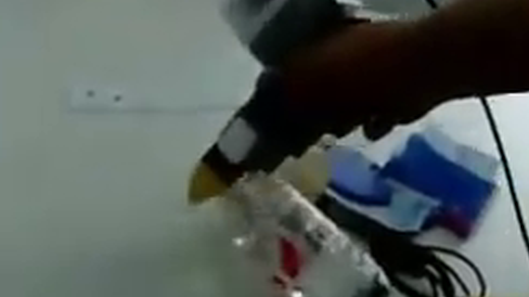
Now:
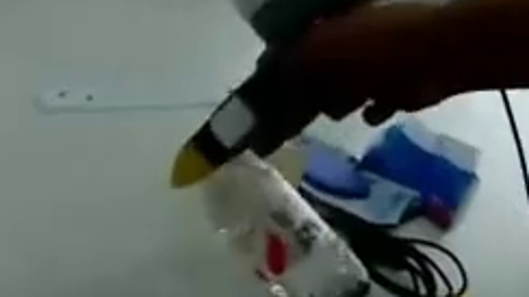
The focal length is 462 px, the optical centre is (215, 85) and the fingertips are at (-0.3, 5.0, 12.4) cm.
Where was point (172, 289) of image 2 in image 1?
[185, 291]
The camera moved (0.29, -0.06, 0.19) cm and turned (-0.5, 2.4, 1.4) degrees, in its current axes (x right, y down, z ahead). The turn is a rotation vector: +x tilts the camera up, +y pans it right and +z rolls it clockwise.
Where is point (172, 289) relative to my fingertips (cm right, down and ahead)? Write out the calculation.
Match in image 1: (185, 291)
Lens distortion: too large to triangulate
Estimated depth ≈ 30.7 cm
Right of the camera ≈ -3.1 cm
Down from the camera ≈ 14.6 cm
Offset = (right, down, depth) - fingertips = (-3.1, 14.6, 30.7) - (-0.3, 5.0, 12.4) = (-2.8, 9.6, 18.3) cm
Is that point where the fingertips would close? no
